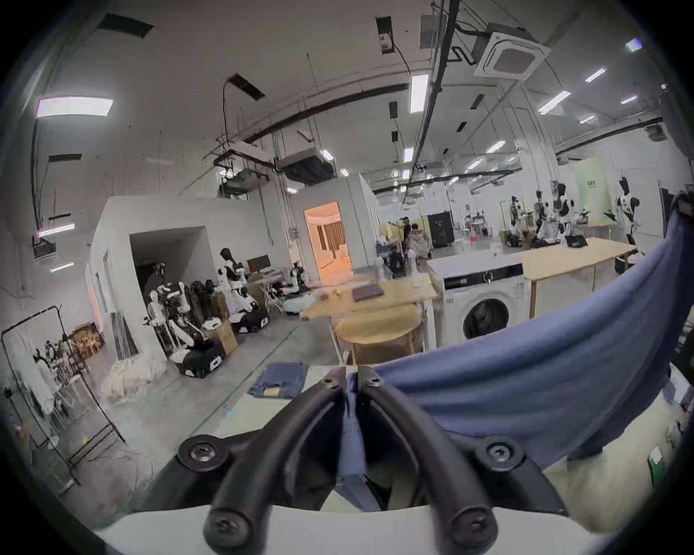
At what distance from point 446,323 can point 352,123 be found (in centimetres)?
715.4

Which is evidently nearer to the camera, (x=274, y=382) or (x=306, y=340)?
(x=274, y=382)

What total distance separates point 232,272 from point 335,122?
5692 mm

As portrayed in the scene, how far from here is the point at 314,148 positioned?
4.222m

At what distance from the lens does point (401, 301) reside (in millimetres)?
1271

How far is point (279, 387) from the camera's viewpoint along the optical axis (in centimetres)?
81.9

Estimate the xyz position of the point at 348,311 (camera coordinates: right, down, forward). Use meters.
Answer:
(0.004, 0.220, 1.347)

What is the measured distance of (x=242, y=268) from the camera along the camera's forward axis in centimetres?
336.1

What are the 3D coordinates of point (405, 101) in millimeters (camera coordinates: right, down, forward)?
(1771, -5423, 4633)

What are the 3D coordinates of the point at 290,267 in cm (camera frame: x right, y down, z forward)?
(-166.1, -32.2, 583.6)

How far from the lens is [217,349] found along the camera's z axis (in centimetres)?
224.3

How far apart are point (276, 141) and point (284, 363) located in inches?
245.72

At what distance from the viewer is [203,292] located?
3.484 metres

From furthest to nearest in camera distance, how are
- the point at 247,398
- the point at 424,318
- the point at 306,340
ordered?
the point at 306,340, the point at 424,318, the point at 247,398

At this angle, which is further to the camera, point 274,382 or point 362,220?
point 362,220

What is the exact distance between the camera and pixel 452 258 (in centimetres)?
154.2

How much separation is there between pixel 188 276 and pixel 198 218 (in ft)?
5.162

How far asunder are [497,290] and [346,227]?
17.404ft

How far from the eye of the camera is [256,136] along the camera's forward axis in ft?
10.048

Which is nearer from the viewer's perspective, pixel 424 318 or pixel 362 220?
pixel 424 318

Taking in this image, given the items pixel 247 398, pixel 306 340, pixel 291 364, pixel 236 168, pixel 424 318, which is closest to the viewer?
pixel 247 398

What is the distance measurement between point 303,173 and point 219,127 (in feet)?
9.177

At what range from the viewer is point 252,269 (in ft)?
15.710
